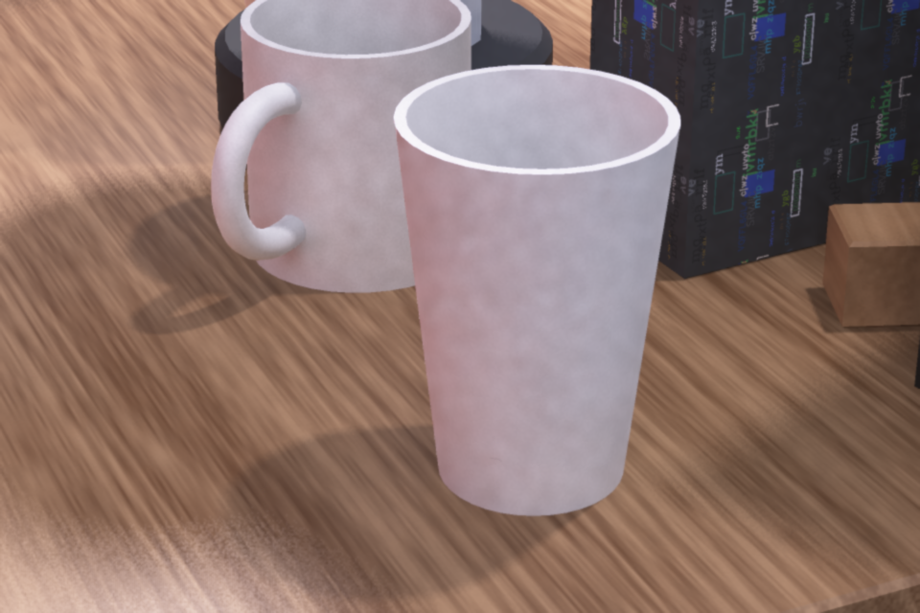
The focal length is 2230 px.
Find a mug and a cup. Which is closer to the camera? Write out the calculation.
Mug: at (330, 135), depth ≈ 69.3 cm
Cup: at (534, 273), depth ≈ 55.7 cm
Compare the depths: 55.7 < 69.3
Closer: cup
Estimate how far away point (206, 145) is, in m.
0.825
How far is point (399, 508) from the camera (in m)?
0.603
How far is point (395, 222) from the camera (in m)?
0.709
